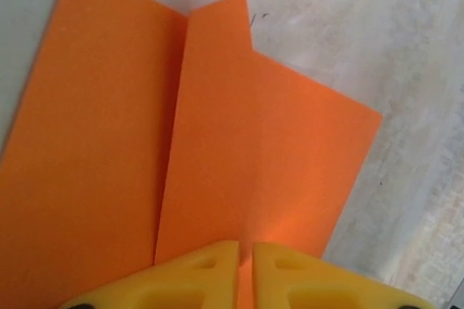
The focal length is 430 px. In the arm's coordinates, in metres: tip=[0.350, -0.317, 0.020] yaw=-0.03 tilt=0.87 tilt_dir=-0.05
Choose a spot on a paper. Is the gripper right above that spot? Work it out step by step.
Paper: at (229, 156)
Spot straight below the gripper: (233, 252)
Gap right in the picture ≈ -0.001 m
Gap up in the picture ≈ 0.027 m
Picture right, in the arm's axes = (cos(yaw), sin(yaw)) = (cos(-0.03), sin(-0.03)) = (1.000, -0.030)
Picture up, in the arm's axes = (-sin(yaw), cos(yaw)) = (0.030, 1.000)
Move = gap right × picture right + gap up × picture up = -0.001 × (1.000, -0.030) + 0.027 × (0.030, 1.000) = (0.000, 0.027) m
Goal = tip + move = (0.350, -0.317) + (0.000, 0.027) = (0.350, -0.290) m
Length of the move = √(0.000² + 0.027²) = 0.027 m
Lined up (within 0.02 m)? 0.027 ≥ 0.02, so no
